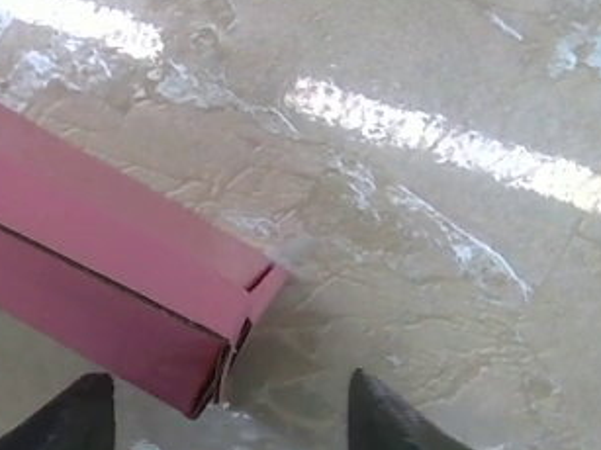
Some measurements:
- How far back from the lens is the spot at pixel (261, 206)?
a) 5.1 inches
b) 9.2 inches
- b
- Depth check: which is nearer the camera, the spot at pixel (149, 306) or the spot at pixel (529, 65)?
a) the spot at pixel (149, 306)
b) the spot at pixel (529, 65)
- a
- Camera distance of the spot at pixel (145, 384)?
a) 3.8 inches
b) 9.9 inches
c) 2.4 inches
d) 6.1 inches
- d
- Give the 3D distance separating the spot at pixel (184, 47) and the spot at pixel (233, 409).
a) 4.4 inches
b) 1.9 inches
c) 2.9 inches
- a
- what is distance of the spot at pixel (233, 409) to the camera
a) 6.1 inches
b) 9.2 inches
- b
